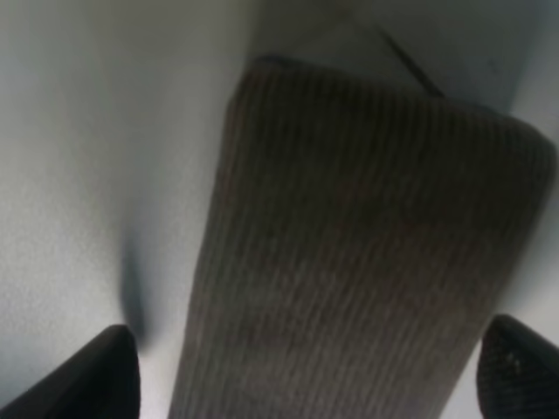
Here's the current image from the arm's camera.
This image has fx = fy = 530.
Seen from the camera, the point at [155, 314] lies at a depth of 12 cm.
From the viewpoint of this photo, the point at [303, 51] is 10 cm away.
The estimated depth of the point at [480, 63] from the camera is 10 cm.
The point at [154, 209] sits 11 cm from the camera.
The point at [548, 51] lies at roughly 10 cm from the camera.
